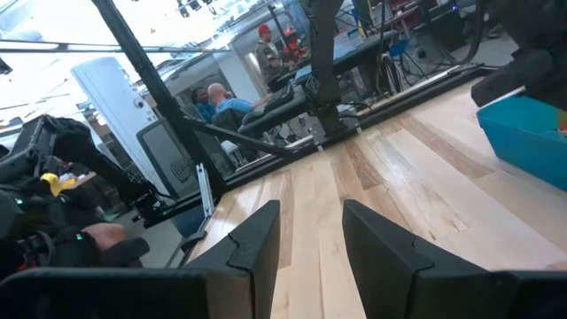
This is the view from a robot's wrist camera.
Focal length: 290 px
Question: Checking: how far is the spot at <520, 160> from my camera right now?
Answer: 34.4 cm.

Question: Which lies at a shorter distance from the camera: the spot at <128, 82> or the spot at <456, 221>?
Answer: The spot at <456, 221>.

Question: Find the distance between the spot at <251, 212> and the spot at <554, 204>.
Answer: 49.1 cm.

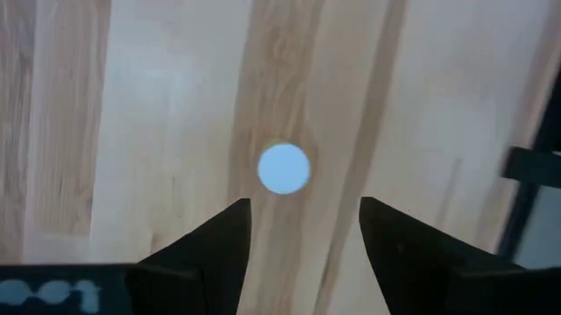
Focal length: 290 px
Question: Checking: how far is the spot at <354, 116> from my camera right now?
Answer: 21.7 cm.

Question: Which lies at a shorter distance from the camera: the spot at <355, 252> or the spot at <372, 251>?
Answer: The spot at <372, 251>.

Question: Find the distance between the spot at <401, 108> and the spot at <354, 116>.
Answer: 3.8 cm.

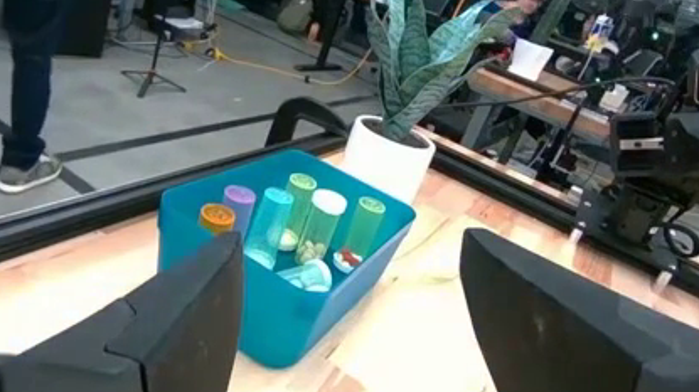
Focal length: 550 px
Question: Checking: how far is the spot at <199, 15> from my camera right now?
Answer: 485.3 cm.

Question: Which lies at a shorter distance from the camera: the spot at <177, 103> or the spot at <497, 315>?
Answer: The spot at <497, 315>.

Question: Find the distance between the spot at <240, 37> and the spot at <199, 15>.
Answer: 61.7 cm.

